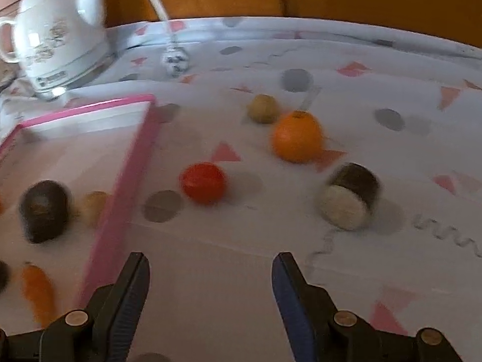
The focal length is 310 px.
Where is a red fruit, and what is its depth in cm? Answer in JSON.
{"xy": [202, 182], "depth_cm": 20.3}
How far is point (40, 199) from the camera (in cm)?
20.3
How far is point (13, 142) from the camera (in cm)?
30.3
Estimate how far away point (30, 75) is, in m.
0.403
